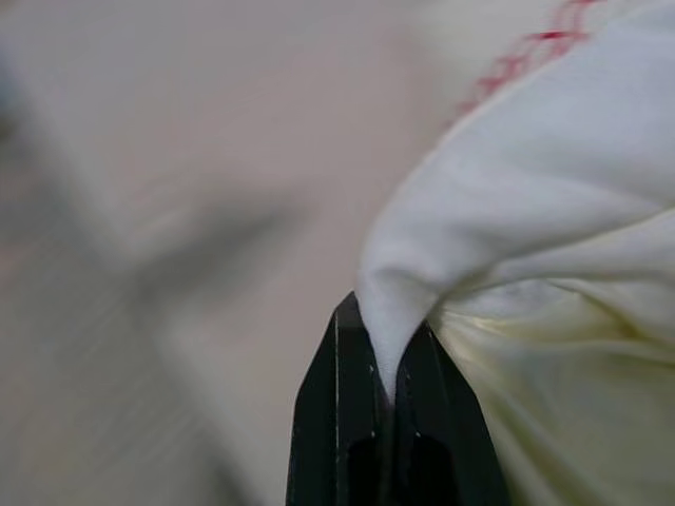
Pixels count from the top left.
| closer: pixel (576, 280) or pixel (463, 409) | pixel (463, 409) |
| pixel (305, 423) / pixel (465, 399) distance | 1.0 in |
| range to pixel (305, 423) | 2.7 in |
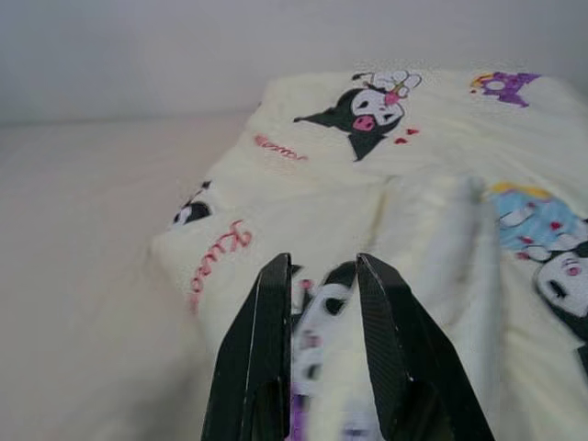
| closer: pixel (277, 147) or pixel (215, 294) | pixel (215, 294) |
| pixel (215, 294) / pixel (154, 336) distance | 5.3 in |
| range to pixel (154, 336) | 19.9 in |
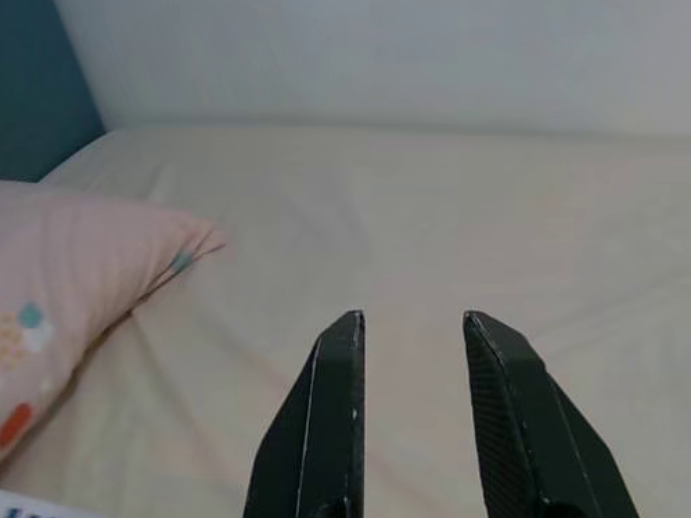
| closer: pixel (508, 349) or pixel (179, 363) | pixel (508, 349) |
| pixel (179, 363) / pixel (125, 245) distance | 6.1 in |
| range to pixel (621, 489) | 2.6 in |
